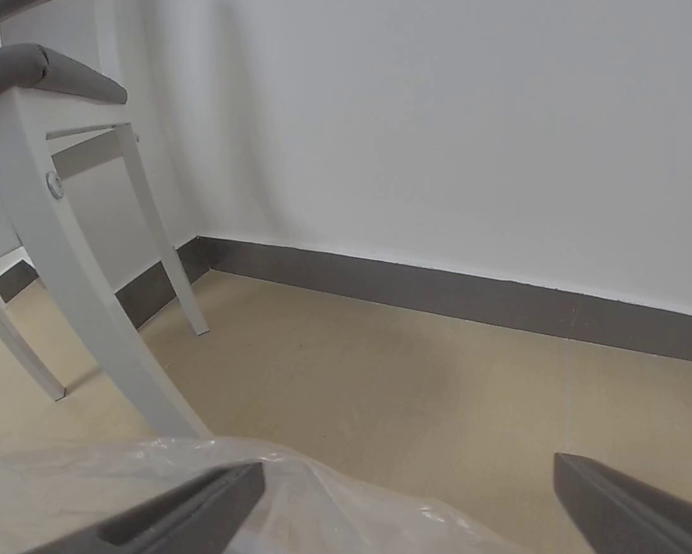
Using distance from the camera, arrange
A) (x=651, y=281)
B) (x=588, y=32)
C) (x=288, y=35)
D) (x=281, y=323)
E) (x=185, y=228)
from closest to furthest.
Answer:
1. (x=588, y=32)
2. (x=651, y=281)
3. (x=288, y=35)
4. (x=281, y=323)
5. (x=185, y=228)

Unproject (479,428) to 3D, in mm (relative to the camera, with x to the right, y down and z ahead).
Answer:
(165, 193, 365)

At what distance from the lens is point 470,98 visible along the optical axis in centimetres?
35.5

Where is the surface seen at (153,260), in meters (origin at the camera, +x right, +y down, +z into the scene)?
(-0.420, -0.039, 0.676)

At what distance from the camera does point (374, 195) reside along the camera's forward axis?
1.630ft

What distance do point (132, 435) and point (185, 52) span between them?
2.116 ft

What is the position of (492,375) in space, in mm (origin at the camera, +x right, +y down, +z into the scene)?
(210, 143, 429)

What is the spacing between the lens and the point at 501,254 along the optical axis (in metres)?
0.444

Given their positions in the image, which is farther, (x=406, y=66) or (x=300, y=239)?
(x=300, y=239)

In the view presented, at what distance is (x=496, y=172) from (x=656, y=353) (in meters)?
0.401

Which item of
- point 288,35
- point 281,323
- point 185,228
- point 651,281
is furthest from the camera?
point 185,228

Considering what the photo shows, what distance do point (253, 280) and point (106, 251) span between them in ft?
1.029

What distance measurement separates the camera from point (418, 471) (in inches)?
13.24

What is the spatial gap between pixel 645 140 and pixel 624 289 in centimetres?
21.5

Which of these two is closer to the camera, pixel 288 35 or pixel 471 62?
pixel 471 62

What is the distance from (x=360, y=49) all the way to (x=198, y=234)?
565 mm

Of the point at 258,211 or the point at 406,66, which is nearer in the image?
the point at 406,66

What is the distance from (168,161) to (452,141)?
0.595 m

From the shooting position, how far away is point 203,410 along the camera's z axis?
462 mm

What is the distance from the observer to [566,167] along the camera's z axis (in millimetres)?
336

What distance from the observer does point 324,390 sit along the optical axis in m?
0.461

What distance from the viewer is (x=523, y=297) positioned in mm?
453

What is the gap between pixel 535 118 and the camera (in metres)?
0.328
